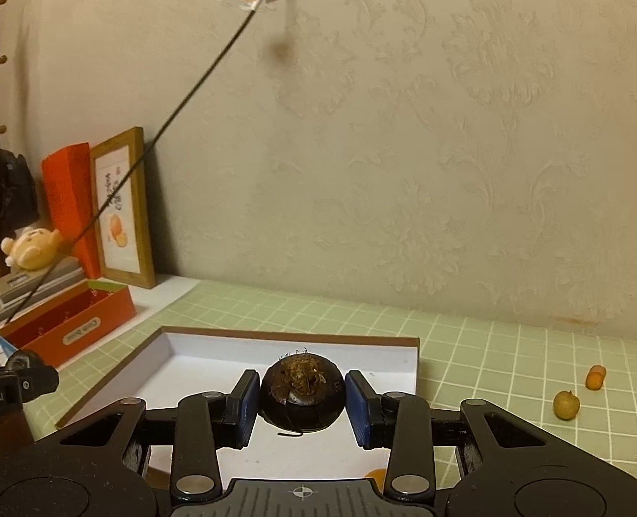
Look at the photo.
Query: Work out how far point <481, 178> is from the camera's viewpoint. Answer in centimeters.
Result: 42.0 centimeters or so.
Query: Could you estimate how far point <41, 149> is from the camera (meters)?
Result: 1.034 meters, roughly.
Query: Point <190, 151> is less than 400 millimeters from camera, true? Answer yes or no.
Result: no
